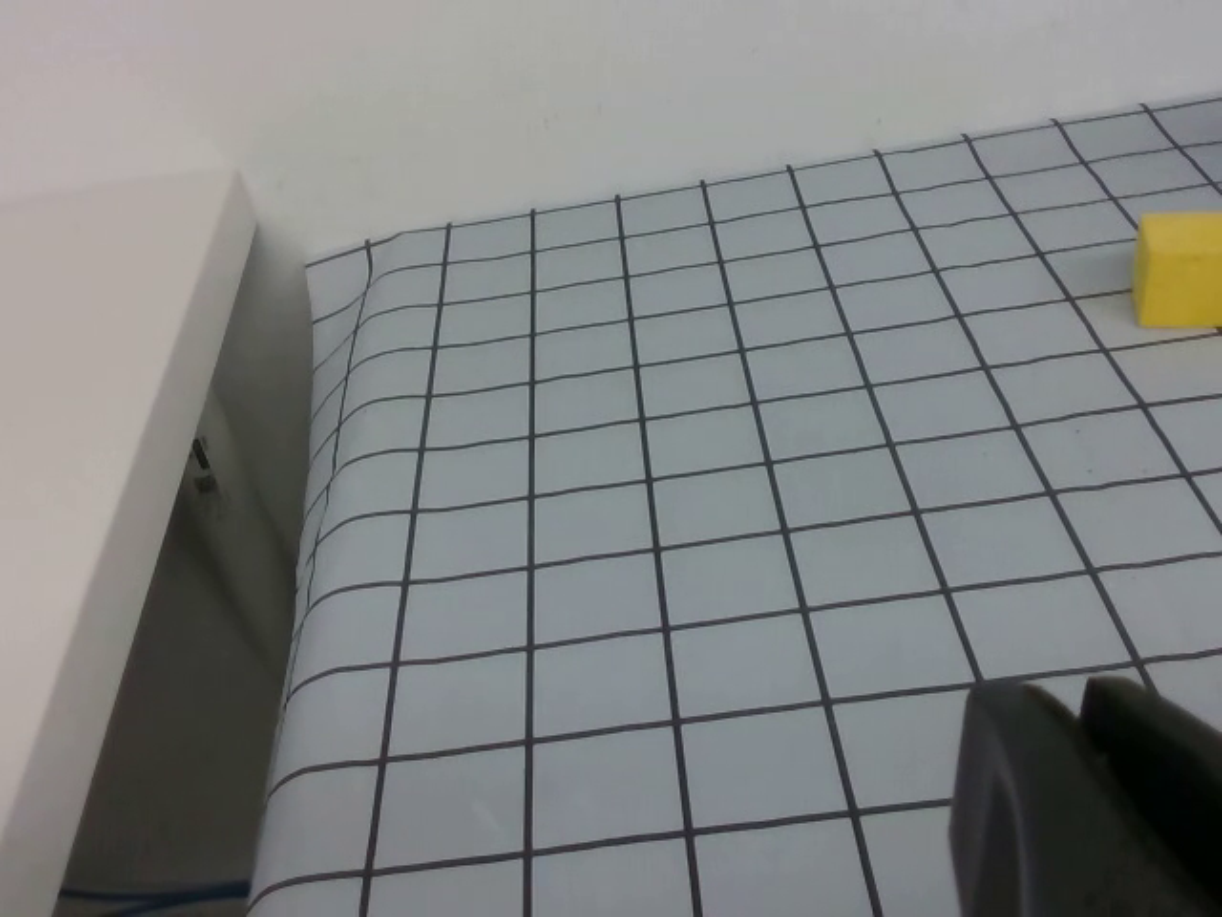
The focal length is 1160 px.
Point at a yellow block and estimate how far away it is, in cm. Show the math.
Position in the image: (1179, 268)
Endpoints: (1177, 213), (1177, 327)
Span in pixels = 327 − 213 = 114 px
True span ≈ 5.4 cm
Depth = focal length × true span ÷ span in pixels = 1160 × 5.4 ÷ 114 = 54.9 cm
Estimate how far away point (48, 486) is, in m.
0.49
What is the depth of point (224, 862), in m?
1.13
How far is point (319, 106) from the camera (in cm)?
71.2
